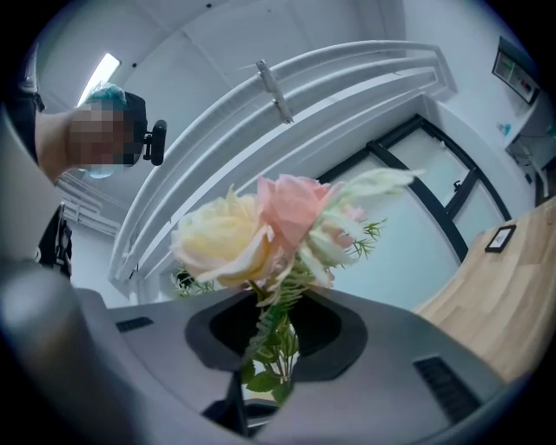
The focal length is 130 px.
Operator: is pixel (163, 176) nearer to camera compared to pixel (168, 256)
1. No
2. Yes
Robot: 2
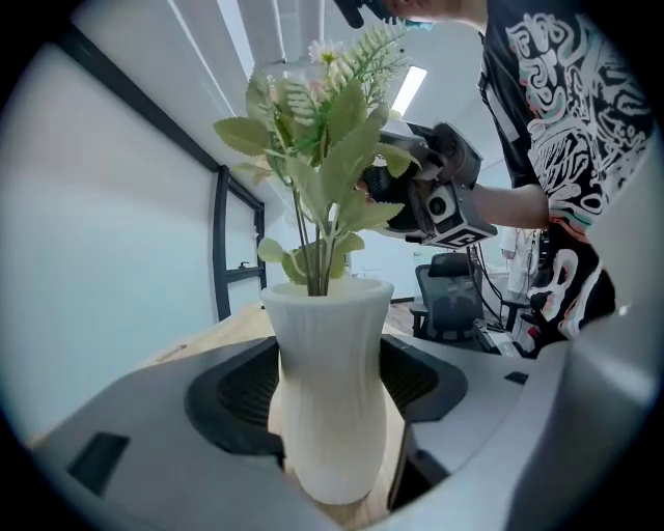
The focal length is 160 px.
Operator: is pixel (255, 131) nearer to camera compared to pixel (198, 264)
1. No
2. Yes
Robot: 2
